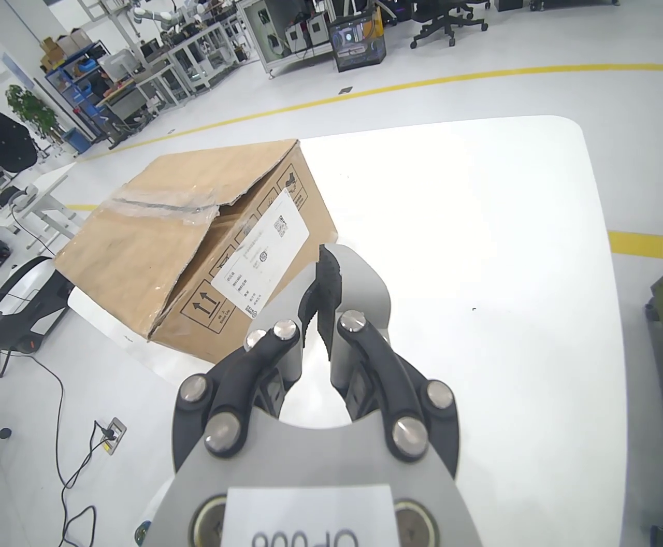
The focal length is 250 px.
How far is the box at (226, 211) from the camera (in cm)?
23.9
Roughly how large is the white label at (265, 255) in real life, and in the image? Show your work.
Actual size ≈ 12.6 cm
Edges: (231, 301), (299, 213)
Apparent size = sqrt((299 - 231)^2 + (301 - 213)^2) = 111 px
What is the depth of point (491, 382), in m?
0.224
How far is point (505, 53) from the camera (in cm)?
172.2
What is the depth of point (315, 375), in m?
0.287
